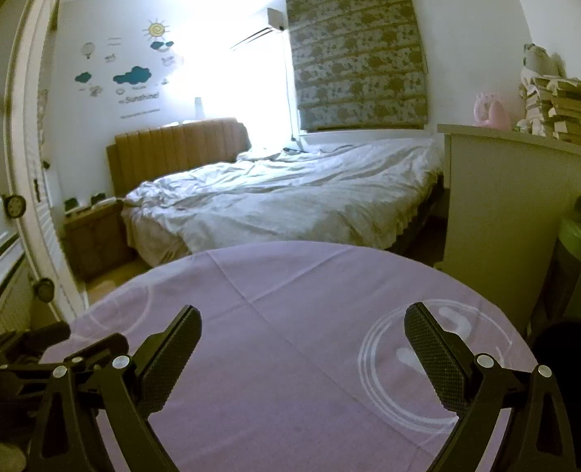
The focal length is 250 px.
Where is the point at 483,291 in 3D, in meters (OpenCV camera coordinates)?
(0.593, 0.170, 0.596)

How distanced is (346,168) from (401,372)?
1534 millimetres

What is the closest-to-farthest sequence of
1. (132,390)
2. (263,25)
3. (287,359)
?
1. (132,390)
2. (287,359)
3. (263,25)

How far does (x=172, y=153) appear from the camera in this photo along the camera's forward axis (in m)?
2.180

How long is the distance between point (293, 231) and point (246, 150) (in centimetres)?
243.0

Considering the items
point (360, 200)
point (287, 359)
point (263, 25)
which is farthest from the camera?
point (263, 25)

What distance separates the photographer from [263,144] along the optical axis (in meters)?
2.773

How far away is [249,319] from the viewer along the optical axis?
0.267 m

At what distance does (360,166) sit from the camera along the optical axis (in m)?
1.534

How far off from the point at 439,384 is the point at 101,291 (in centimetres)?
193.7

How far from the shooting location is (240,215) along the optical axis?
0.792 meters

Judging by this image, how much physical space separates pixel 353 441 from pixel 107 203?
216.5 cm

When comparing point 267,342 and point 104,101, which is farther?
point 104,101

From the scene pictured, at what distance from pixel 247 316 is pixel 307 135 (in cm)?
230.6

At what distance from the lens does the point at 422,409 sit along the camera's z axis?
0.137 metres

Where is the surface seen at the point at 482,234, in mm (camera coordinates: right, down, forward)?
(536, -7, 559)

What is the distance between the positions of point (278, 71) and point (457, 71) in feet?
5.734

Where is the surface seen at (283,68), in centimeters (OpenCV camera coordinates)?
(-8.8, -170.1, 216.1)

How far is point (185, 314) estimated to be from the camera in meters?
0.093

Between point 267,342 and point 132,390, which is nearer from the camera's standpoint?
point 132,390

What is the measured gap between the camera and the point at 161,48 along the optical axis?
6.081 feet

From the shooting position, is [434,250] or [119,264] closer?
[434,250]

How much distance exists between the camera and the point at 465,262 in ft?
2.044
